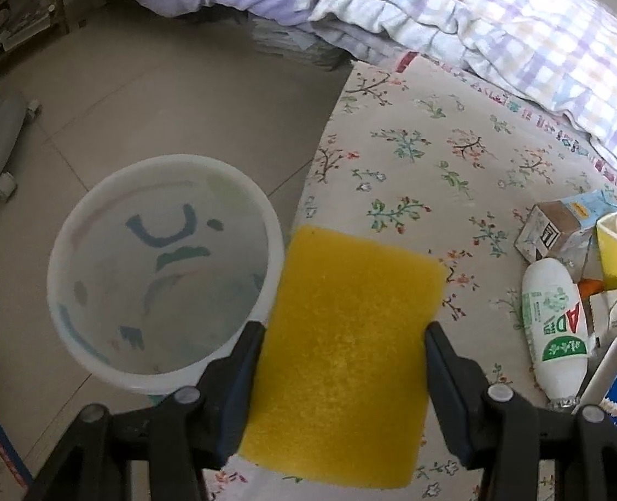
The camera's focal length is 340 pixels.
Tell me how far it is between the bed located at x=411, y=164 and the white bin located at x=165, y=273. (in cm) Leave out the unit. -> 29.4
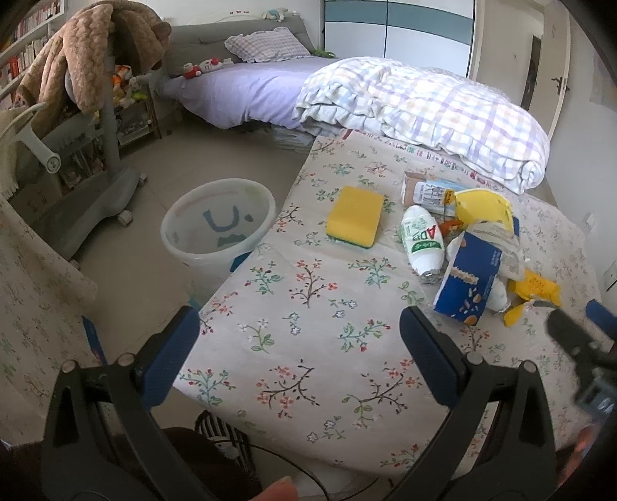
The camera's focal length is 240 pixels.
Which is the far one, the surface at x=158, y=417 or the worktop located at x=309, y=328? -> surface at x=158, y=417
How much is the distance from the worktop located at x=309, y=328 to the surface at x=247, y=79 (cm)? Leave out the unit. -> 99.4
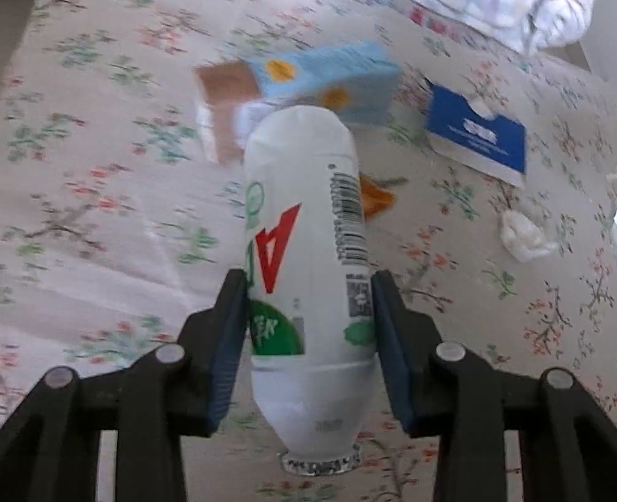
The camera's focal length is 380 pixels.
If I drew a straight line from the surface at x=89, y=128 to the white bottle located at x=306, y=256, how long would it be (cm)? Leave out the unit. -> 17.9
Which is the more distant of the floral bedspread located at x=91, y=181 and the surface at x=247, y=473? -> floral bedspread located at x=91, y=181
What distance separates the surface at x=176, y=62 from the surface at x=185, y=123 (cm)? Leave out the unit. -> 5.5
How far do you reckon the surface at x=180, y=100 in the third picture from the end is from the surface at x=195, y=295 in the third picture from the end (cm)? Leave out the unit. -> 57.4
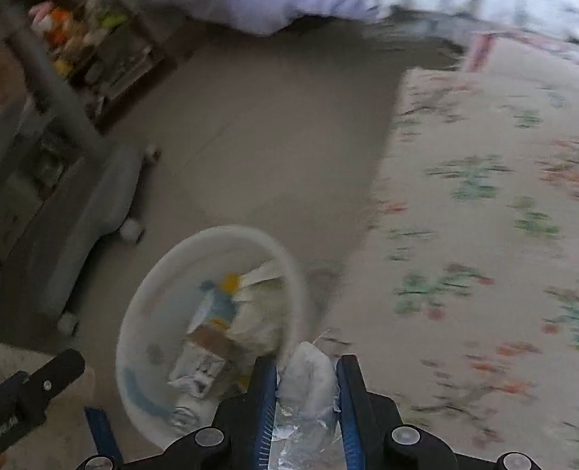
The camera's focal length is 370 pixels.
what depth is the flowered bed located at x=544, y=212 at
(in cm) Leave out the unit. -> 18.3
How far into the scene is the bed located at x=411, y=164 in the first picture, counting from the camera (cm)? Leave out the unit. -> 26.9
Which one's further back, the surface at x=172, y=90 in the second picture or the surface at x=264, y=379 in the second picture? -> surface at x=172, y=90 in the second picture
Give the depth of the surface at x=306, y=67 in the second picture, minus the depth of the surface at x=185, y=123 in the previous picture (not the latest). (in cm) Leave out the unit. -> 64.9
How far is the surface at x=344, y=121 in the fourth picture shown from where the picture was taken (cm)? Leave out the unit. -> 77.3
